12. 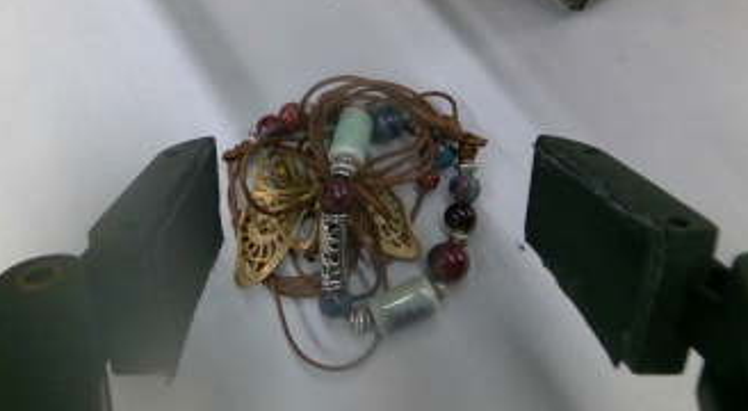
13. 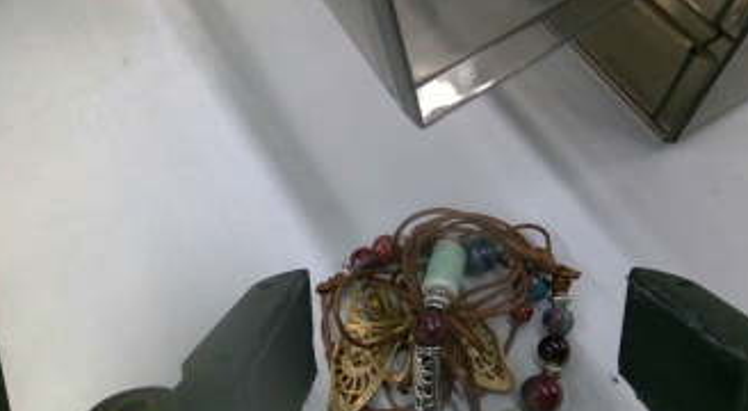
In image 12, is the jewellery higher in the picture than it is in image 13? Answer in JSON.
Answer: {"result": "yes"}
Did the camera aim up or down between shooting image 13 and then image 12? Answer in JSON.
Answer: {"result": "down"}
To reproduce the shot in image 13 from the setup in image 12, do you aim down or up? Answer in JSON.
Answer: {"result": "up"}
